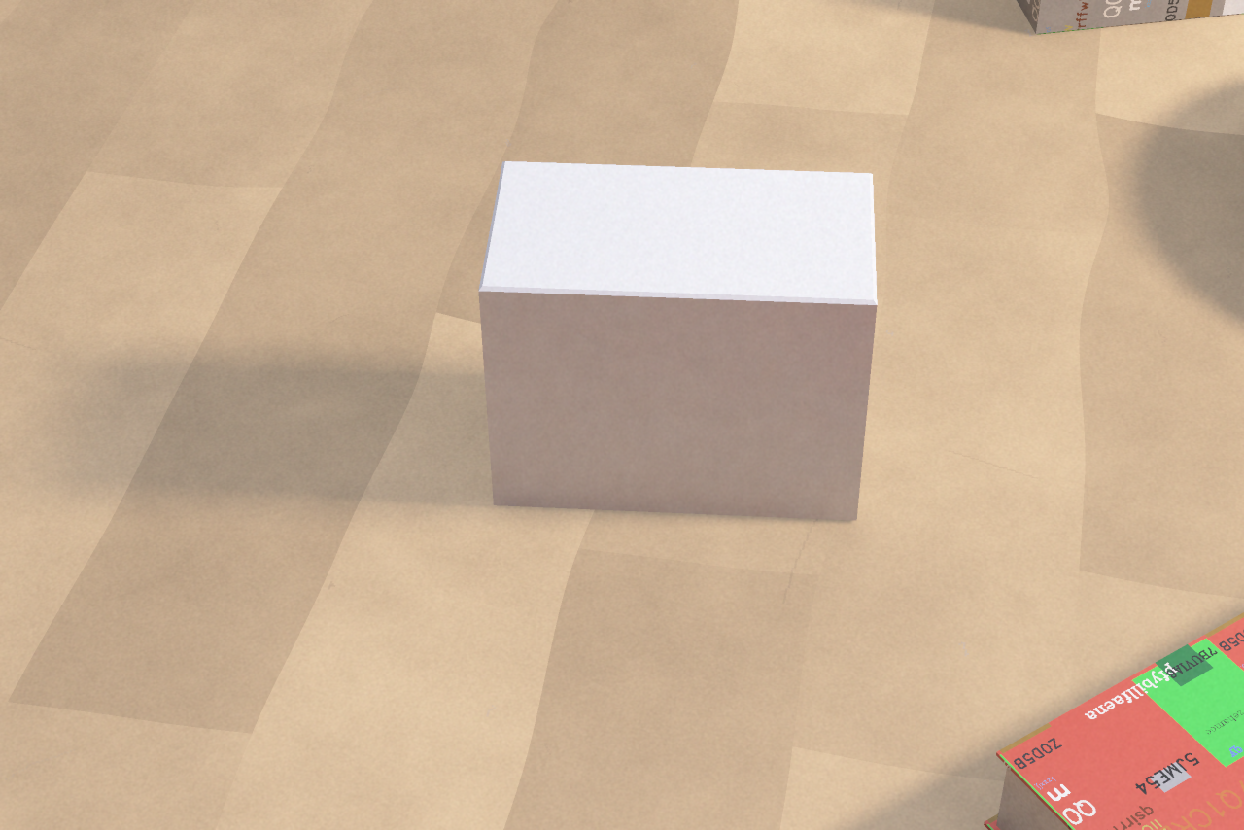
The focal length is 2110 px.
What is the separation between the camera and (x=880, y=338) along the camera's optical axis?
1.788ft

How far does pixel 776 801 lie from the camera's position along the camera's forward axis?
17.19 inches

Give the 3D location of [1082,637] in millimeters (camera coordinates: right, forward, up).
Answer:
(102, 469, -49)

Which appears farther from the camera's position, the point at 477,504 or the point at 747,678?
the point at 477,504

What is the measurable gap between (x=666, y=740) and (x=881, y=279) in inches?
6.55

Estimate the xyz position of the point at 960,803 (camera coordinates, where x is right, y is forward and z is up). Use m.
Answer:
(0.070, 0.436, -0.080)

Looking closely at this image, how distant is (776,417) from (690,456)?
0.076ft

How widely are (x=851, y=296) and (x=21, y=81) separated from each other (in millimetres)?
304

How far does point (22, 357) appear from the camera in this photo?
542 mm

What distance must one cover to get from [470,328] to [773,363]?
4.42 inches

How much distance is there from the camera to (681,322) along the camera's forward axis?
0.458 m

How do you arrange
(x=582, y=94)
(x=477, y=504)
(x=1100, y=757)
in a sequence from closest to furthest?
(x=1100, y=757) < (x=477, y=504) < (x=582, y=94)

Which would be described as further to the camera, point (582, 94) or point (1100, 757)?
point (582, 94)

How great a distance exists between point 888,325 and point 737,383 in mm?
93

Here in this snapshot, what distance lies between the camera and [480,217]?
0.585 m

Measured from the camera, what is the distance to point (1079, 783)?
1.345ft

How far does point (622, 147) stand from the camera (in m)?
0.609

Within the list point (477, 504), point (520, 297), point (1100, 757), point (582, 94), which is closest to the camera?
point (1100, 757)

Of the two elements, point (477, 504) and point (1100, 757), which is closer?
point (1100, 757)

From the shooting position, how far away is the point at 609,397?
1.556ft

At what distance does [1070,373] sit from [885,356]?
47 mm

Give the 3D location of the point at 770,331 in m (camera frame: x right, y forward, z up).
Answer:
(0.032, 0.458, 0.018)

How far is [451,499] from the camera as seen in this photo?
0.503m
